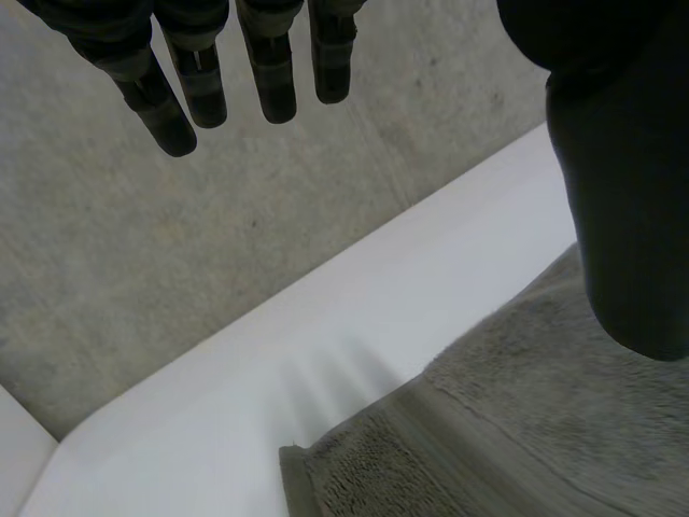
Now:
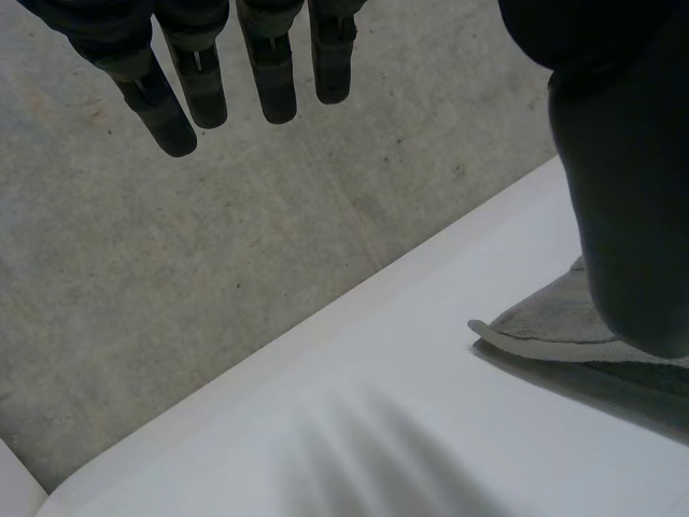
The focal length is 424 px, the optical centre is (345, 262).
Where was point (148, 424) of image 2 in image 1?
[160, 372]
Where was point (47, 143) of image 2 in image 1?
[24, 48]
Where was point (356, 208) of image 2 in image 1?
[384, 139]
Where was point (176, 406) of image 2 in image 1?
[189, 353]
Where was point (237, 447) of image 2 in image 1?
[275, 405]
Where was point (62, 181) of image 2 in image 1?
[47, 96]
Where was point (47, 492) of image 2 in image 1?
[57, 440]
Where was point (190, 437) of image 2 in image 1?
[213, 390]
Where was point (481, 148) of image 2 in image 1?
[523, 73]
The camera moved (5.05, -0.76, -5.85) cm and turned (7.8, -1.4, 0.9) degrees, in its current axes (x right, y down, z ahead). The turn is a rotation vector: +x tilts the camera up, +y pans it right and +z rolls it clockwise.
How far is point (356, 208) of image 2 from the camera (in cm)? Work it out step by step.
In image 1: (384, 139)
Lens distortion: small
With the camera's turn undone = (384, 139) rotated by (-7.8, 1.4, -0.9) degrees = (392, 199)
Disparity in x = 392 − 356 = 36 px
Pixels from centre = 392 − 345 = 47 px
Depth = (focal length × move right − pixels from centre × move ahead) / disparity = (424 × 5.05 − 47 × (-5.85)) / 36 = (2141.2 − (-274.95)) / 36 = 2416.15 / 36 = 67.1 cm
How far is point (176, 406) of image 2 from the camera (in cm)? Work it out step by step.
In image 1: (189, 353)
Lens distortion: small
With the camera's turn undone = (189, 353) rotated by (-7.8, 1.4, -0.9) degrees = (197, 417)
Disparity in x = 197 − 176 = 21 px
Pixels from centre = 197 − 345 = -148 px
Depth = (focal length × move right − pixels from centre × move ahead) / disparity = (424 × 5.05 − (-148) × (-5.85)) / 21 = (2141.2 − 865.8) / 21 = 1275.4 / 21 = 60.7 cm
